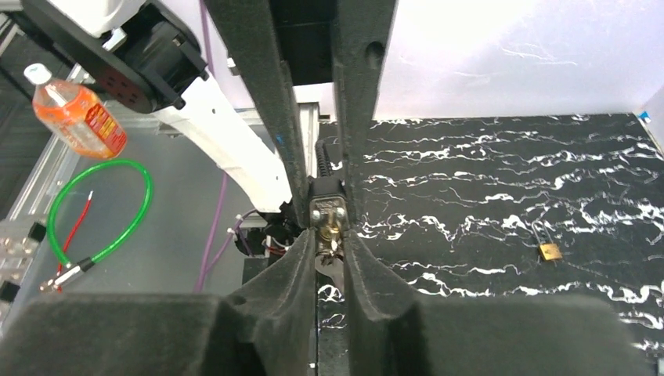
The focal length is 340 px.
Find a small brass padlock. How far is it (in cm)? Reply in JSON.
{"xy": [550, 251], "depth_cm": 57.5}
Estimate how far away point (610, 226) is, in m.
0.604
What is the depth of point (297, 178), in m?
0.149
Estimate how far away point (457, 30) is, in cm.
62.0
